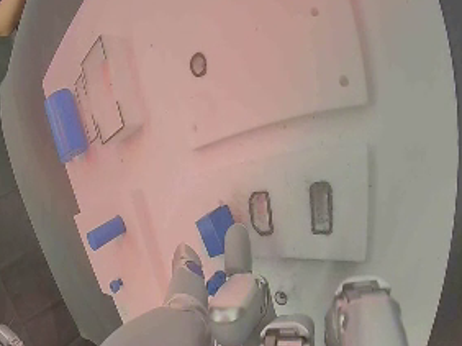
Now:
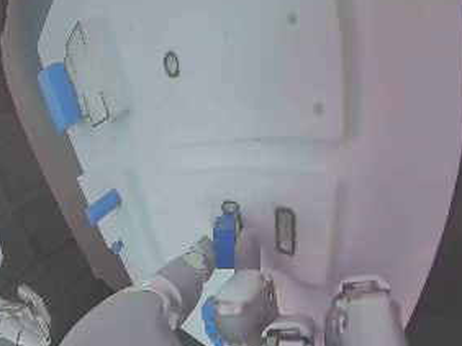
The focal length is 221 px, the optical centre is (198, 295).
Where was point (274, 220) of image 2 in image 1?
[308, 199]
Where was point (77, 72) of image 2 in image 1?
[89, 93]
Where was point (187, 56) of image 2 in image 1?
[216, 54]
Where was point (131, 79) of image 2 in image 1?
[150, 90]
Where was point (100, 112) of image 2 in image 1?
[114, 124]
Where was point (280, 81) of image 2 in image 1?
[309, 62]
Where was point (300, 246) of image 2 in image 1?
[338, 221]
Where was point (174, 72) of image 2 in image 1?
[200, 72]
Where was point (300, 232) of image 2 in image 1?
[337, 204]
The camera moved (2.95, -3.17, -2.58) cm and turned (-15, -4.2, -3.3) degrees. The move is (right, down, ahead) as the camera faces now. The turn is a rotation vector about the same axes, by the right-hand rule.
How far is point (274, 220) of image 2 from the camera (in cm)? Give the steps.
Same point in image 1: (308, 199)
Lens distortion: too large to triangulate
Depth ≈ 11.8 cm
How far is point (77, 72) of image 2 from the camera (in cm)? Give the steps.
Same point in image 1: (89, 93)
Lens distortion: too large to triangulate
Depth ≈ 14.6 cm
